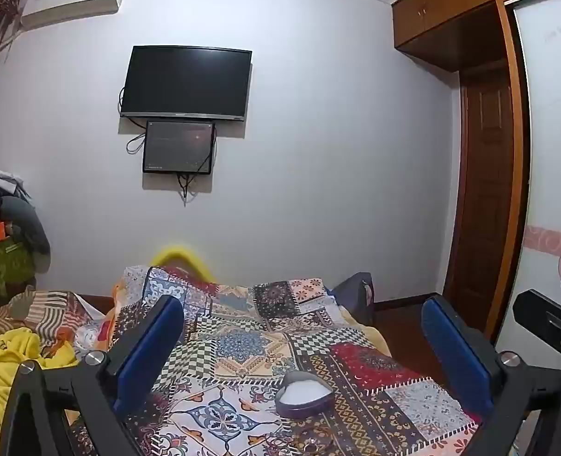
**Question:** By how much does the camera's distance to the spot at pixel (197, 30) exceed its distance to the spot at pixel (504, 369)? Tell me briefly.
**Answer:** Looks like 1.35 m.

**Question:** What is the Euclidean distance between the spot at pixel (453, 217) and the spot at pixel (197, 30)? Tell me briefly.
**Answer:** 2.40 m

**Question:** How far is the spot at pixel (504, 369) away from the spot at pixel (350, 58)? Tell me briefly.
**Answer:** Approximately 2.09 m.

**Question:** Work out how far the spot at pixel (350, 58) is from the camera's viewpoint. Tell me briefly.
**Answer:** Approximately 1.69 m.

